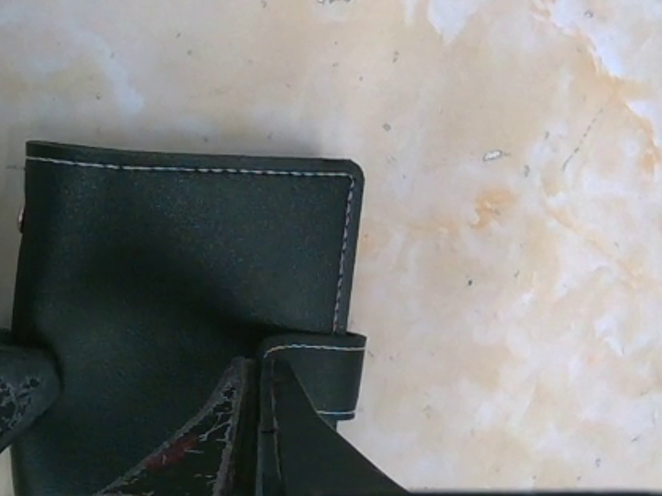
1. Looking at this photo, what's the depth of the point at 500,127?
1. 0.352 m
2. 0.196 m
2
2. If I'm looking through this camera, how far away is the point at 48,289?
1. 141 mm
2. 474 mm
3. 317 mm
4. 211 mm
1
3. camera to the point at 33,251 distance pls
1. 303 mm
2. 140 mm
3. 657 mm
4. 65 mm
2
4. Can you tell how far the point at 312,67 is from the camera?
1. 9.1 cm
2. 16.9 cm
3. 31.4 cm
2
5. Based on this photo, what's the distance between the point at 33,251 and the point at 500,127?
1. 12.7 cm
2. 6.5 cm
1
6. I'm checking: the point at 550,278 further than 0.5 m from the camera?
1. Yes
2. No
2
